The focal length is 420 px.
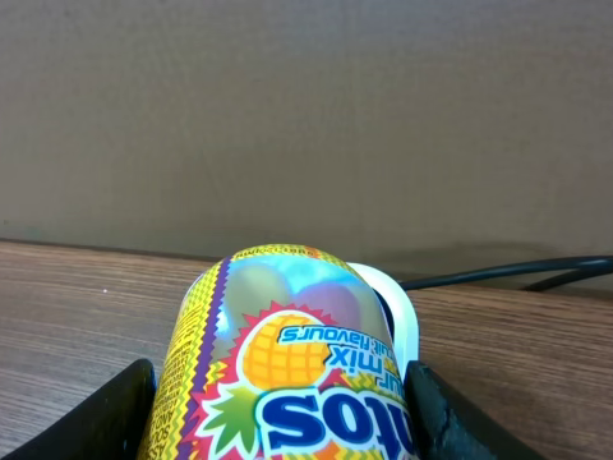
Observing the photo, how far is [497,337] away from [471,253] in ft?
0.15

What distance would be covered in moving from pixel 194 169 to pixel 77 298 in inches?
5.53

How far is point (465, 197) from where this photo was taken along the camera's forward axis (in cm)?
21.1

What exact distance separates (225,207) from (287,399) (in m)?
0.21

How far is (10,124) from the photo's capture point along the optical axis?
10.08 inches

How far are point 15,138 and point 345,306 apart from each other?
0.922 ft

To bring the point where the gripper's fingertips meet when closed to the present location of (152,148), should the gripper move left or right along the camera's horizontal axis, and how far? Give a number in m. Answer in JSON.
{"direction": "left", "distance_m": 0.086}

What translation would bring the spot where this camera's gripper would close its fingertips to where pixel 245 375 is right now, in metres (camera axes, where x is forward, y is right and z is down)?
(-0.024, -0.004, -0.010)

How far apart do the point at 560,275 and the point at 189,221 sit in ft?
0.73

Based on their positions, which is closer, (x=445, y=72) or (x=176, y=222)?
(x=445, y=72)

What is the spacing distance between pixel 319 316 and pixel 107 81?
19.4 cm

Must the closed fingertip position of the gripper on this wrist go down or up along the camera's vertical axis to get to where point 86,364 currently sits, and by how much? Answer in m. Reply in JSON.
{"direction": "down", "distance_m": 0.051}

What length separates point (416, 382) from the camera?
0.09 m

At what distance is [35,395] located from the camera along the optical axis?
0.801ft

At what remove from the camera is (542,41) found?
0.495 ft

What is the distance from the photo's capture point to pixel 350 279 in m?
0.10

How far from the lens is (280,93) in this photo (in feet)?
0.63

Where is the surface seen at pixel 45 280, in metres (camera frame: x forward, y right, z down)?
(0.311, -0.205, 0.040)

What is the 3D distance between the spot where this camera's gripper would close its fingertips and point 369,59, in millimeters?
133

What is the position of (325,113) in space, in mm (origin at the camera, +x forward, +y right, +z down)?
(195, 8, -55)

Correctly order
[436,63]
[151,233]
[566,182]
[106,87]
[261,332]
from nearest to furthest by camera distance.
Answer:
1. [261,332]
2. [436,63]
3. [566,182]
4. [106,87]
5. [151,233]

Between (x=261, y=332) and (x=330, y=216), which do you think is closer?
(x=261, y=332)

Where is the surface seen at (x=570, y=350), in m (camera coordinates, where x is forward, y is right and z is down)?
(0.209, 0.128, 0.059)

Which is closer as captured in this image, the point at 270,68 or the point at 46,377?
the point at 270,68

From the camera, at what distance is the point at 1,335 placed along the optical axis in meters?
0.28

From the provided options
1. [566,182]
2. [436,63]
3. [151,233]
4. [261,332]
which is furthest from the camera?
[151,233]

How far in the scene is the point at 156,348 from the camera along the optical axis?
0.827 feet
